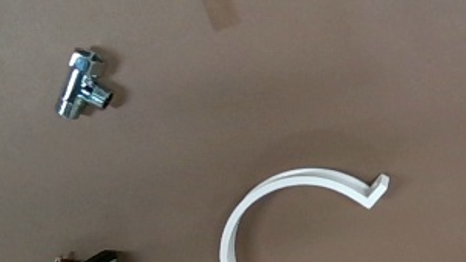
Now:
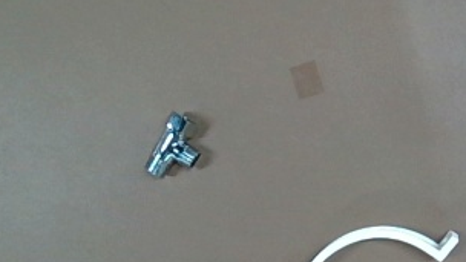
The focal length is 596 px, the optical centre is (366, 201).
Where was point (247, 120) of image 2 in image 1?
[159, 54]
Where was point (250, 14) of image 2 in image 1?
out of view
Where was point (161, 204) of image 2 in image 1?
[79, 144]
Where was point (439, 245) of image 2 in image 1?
[368, 191]
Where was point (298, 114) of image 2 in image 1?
[214, 47]
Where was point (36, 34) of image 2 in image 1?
out of view
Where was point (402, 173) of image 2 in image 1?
[330, 113]
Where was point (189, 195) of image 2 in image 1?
[106, 135]
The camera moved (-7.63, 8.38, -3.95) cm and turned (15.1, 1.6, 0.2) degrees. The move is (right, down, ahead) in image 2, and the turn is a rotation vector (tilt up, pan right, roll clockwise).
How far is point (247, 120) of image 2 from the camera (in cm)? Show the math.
In image 1: (159, 54)
Lens distortion: small
Corrected for the turn = (159, 54) rotated by (-15.1, -1.6, -0.2) degrees = (146, 214)
Parallax in x = 146 - 247 = -101 px
Pixels from centre = 146 - 366 = -220 px
Depth = (focal length × move right - pixels from centre × move ahead) / parallax = (596 × (-7.63) - (-220) × (-3.95)) / (-101) = (-4547.48 - 869) / (-101) = -5416.48 / (-101) = 53.6 cm
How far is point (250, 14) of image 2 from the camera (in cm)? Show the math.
In image 1: out of view, so can't triangulate
Depth ≈ 52.9 cm
